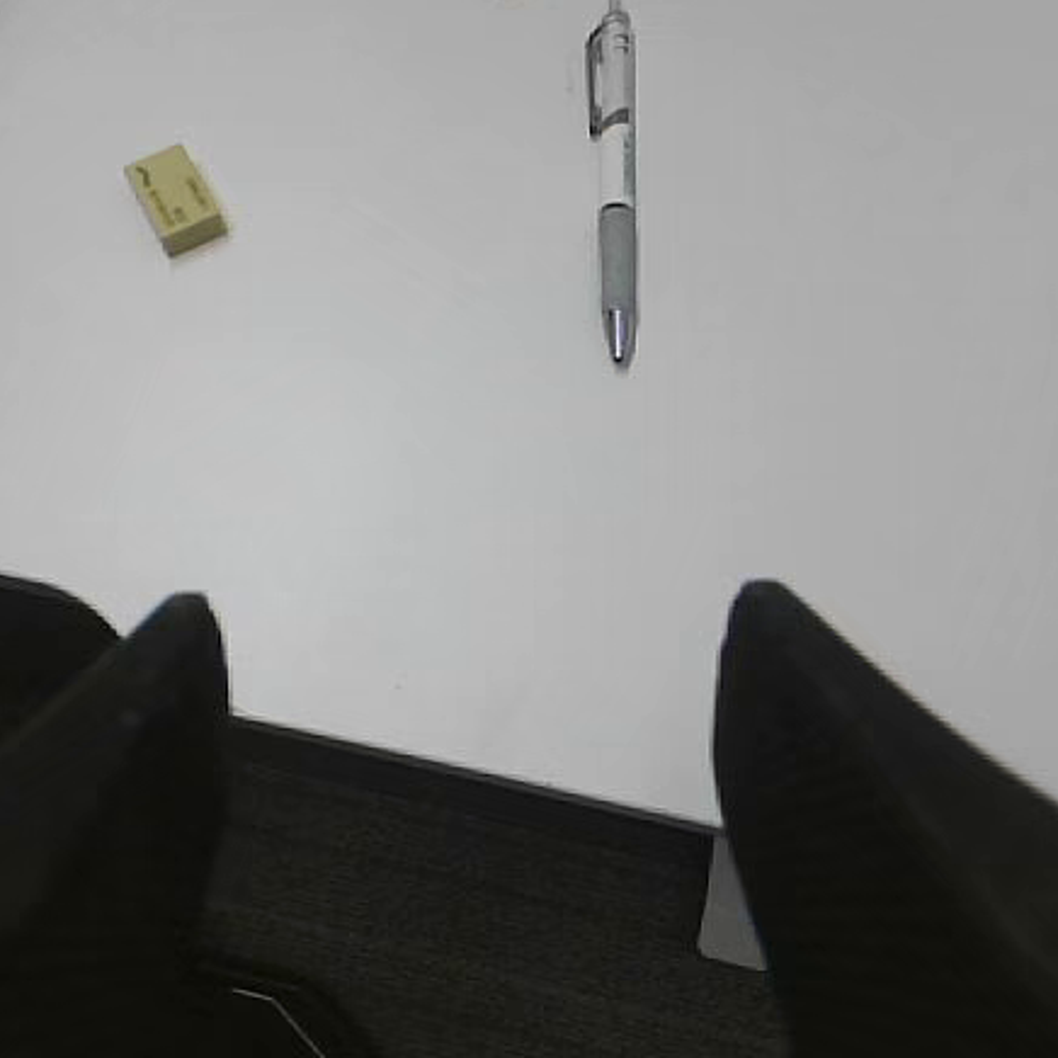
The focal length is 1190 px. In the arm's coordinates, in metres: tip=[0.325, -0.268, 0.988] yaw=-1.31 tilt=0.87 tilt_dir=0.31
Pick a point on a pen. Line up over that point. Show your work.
Pen: at (612, 44)
Where the gripper would land: (519, 963)
Error right in the image ~ 0.042 m
Error up in the image ~ 0.269 m
Image right, in the arm's axes = (cos(yaw), sin(yaw)) = (cos(-1.31), sin(-1.31)) = (0.258, -0.966)
Image up, in the arm's axes = (-sin(yaw), cos(yaw)) = (0.966, 0.258)
Move = error right * image right + error up * image up = 0.042 * (0.258, -0.966) + 0.269 * (0.966, 0.258) = (0.271, 0.029) m
Target = tip + move = (0.325, -0.268) + (0.271, 0.029) = (0.596, -0.239) m
Distance to move = sqrt(0.271**2 + 0.029**2) = 0.273 m
Lined up before moving (within 0.02 m)? 0.273 >= 0.02, so no
